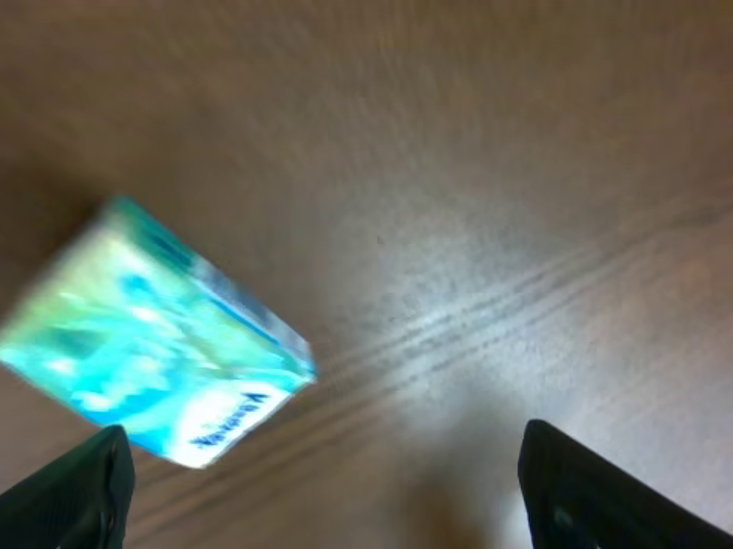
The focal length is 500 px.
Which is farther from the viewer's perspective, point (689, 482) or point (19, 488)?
point (689, 482)

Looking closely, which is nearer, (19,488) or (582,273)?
(19,488)

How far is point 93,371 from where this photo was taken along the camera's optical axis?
0.393 feet

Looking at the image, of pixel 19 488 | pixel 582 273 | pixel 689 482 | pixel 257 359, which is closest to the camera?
pixel 19 488

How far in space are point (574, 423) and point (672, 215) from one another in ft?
0.390

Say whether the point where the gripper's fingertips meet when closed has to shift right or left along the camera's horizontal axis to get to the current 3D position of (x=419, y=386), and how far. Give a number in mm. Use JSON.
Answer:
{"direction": "right", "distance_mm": 30}

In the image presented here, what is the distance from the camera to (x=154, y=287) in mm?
120

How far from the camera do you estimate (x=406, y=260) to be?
19.7cm

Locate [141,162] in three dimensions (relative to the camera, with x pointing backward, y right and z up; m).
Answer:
(-0.146, -0.069, 0.034)

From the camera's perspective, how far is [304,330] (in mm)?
182

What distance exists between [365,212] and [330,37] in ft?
0.200

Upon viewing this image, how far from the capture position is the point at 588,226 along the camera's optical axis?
0.788 feet

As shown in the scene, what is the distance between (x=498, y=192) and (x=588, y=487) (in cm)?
15.3

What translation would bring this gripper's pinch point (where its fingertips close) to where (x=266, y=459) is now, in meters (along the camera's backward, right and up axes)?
(-0.091, -0.030, -0.037)

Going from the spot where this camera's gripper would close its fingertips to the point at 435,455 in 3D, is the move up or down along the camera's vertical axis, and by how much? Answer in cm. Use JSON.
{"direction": "down", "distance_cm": 4.7}

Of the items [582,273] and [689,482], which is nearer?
[582,273]

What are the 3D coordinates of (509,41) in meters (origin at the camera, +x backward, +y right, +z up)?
(-0.199, 0.056, 0.092)

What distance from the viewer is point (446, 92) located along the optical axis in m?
0.190

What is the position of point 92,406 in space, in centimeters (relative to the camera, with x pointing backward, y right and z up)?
(-12.3, -7.1, -3.4)

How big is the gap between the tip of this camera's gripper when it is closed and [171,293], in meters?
0.057

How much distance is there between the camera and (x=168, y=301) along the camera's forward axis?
0.122 m

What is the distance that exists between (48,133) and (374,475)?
0.174 metres

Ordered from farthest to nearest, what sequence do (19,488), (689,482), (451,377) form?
(689,482)
(451,377)
(19,488)

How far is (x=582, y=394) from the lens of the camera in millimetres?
262

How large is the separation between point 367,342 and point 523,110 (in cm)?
11.5

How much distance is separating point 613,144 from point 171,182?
0.646 ft

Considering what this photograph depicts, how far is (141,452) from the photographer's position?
0.533 ft
